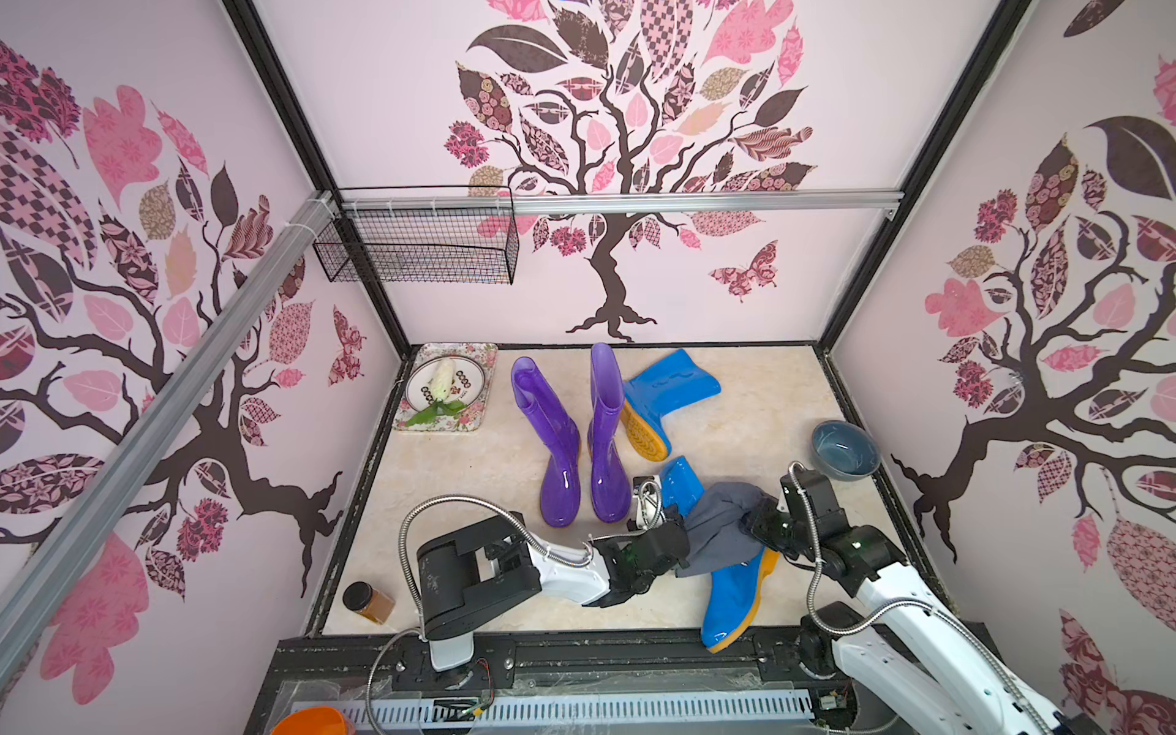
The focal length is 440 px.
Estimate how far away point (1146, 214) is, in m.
0.552
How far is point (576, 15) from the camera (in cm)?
71.4
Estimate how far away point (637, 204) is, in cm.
95.2
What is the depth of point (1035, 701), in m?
0.422
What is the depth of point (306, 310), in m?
0.859
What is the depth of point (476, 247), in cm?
81.4
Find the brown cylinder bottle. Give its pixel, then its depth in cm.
(369, 603), 73.4 cm
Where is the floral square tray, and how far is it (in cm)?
(449, 386), 109.8 cm
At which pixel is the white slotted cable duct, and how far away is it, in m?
(403, 718), 0.707 m
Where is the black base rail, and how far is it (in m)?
(357, 668), 0.755 m
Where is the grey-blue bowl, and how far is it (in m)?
(843, 452), 1.004 m
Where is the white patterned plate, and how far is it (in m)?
(470, 378), 1.149 m
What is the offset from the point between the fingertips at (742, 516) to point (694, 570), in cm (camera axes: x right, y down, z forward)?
-9.8, 8.4, -4.3
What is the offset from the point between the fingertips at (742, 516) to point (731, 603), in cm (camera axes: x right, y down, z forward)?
-4.5, 12.4, -7.8
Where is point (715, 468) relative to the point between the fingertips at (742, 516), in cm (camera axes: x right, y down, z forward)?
-1.0, -6.0, 15.5
